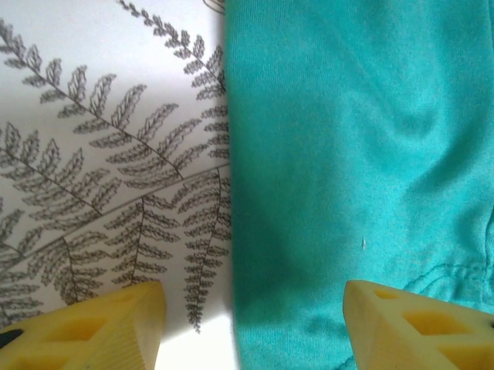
Centering the claw on the teal cloth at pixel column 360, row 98 means moving it 3.6cm right and 5.4cm up.
For the fingertips to be even with the teal cloth, the arm must advance 3.5cm.
